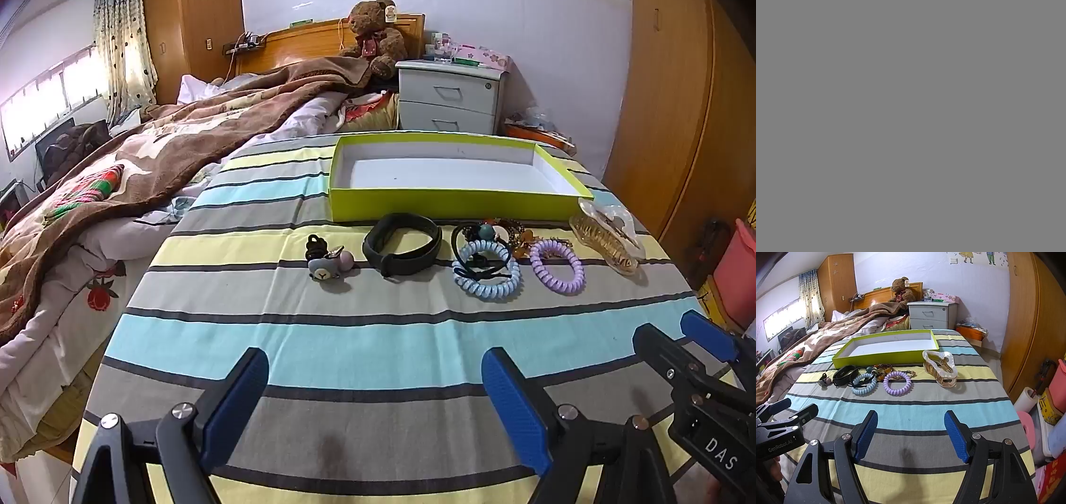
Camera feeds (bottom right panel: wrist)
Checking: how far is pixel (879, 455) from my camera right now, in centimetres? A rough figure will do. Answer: Somewhere near 13 centimetres.
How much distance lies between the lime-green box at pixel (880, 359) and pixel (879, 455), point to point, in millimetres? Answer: Just about 205 millimetres.
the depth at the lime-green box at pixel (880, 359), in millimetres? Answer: 268 millimetres.
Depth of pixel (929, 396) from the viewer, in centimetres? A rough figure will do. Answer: About 19 centimetres from the camera.
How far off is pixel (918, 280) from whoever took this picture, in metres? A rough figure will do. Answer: About 1.13 metres.
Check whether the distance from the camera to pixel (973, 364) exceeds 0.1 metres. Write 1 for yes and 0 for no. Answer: 1
